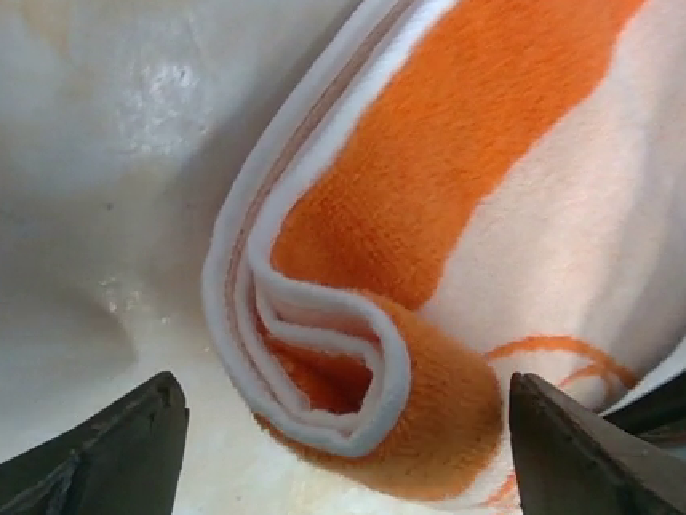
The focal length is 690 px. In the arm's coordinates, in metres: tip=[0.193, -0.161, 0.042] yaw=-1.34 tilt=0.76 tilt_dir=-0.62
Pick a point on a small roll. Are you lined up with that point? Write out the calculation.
Small roll: at (368, 383)
Going straight down, the gripper lands at: (345, 392)
Gap right in the image ~ -0.002 m
Gap up in the image ~ 0.007 m
Image right, in the arm's axes = (cos(yaw), sin(yaw)) = (cos(-1.34), sin(-1.34)) = (0.229, -0.973)
Image up, in the arm's axes = (-sin(yaw), cos(yaw)) = (0.973, 0.229)
Move = gap right * image right + gap up * image up = -0.002 * (0.229, -0.973) + 0.007 * (0.973, 0.229) = (0.006, 0.004) m
New position = tip + move = (0.193, -0.161) + (0.006, 0.004) = (0.199, -0.157) m
Distance to move = sqrt(0.006**2 + 0.004**2) = 0.007 m
Lined up (within 0.02 m)? 0.007 < 0.02, so yes
